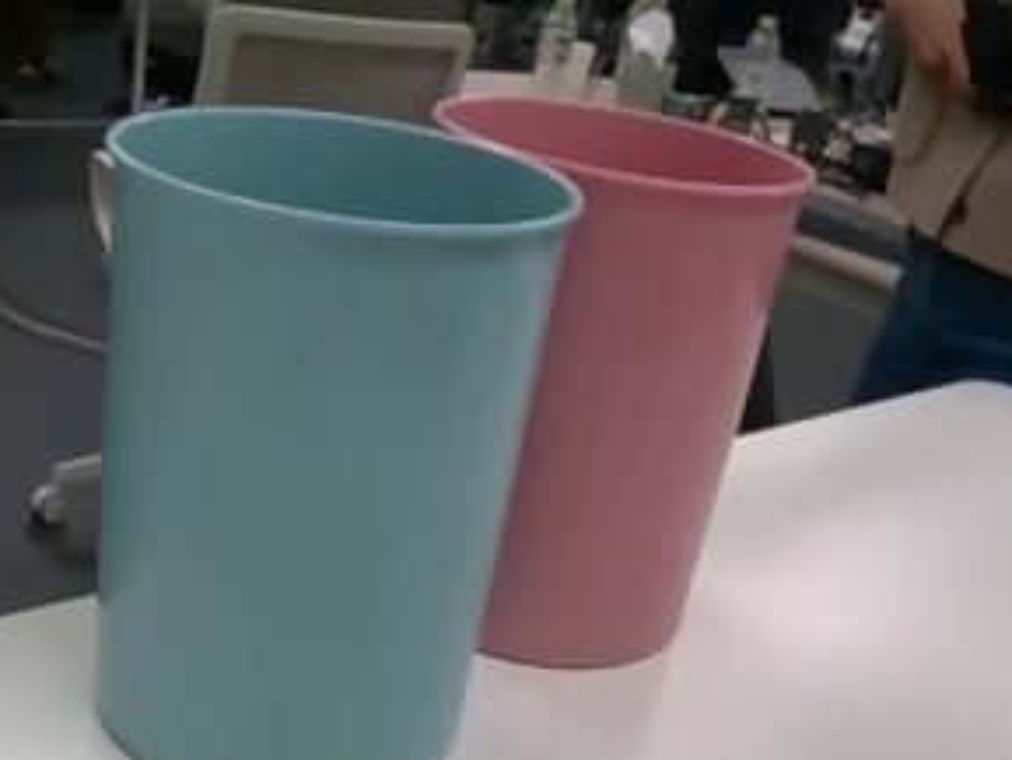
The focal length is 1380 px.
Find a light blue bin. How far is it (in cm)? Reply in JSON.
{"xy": [313, 443], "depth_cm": 39.5}
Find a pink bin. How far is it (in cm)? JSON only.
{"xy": [649, 369], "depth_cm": 50.5}
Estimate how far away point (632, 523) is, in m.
0.543
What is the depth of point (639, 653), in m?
0.586
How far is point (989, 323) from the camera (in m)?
1.302
